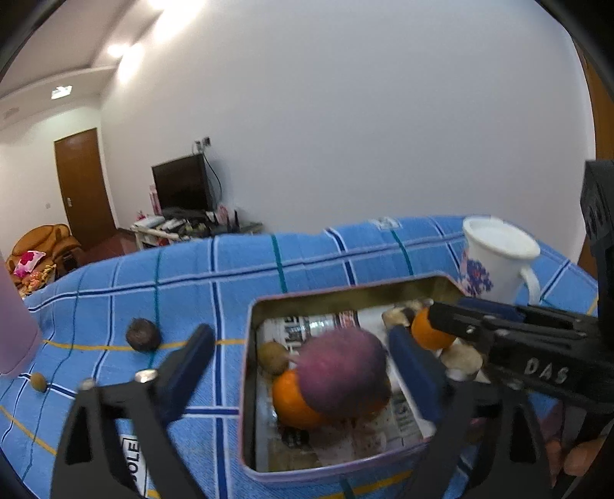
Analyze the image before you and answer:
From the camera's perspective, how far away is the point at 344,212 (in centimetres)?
125.1

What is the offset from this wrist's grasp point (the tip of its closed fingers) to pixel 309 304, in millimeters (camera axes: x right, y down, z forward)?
(9, 5, 87)

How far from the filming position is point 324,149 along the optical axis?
44.72 inches

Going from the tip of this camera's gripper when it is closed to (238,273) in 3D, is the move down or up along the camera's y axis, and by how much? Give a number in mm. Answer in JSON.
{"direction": "up", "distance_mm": 22}

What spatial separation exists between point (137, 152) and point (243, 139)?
1774 mm

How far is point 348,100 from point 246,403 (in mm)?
1242

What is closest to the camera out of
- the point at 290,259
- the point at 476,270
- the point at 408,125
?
the point at 476,270

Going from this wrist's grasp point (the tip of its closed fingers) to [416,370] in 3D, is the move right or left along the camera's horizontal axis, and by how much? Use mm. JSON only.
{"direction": "right", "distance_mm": 46}

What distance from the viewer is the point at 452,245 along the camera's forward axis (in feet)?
0.93

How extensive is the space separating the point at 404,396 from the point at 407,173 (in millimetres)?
1082

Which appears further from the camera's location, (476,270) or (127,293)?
(127,293)

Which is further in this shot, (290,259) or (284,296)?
(290,259)

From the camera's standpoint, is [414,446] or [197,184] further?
[197,184]

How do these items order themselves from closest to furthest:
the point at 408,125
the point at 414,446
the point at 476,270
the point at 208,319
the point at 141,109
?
the point at 414,446 < the point at 476,270 < the point at 208,319 < the point at 408,125 < the point at 141,109

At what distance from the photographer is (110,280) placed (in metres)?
0.25

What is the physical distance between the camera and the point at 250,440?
4.47 inches

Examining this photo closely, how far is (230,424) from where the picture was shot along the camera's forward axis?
0.462ft

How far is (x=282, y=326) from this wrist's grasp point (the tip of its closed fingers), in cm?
9.5

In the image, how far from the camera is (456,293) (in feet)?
0.64

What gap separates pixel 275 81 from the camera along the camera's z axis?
1.05 m

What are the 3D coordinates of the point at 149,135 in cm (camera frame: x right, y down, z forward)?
(-156.8, -132.2, 181.0)

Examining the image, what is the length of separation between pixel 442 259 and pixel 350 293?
157 millimetres

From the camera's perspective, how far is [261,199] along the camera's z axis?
4.863ft

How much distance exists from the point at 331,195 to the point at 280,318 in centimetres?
112.0

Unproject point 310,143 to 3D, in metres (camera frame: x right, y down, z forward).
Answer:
(0.057, -0.644, 1.158)

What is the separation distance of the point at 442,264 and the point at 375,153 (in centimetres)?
93.9

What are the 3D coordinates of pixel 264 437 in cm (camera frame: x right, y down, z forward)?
(-2.5, 12.4, 13.2)
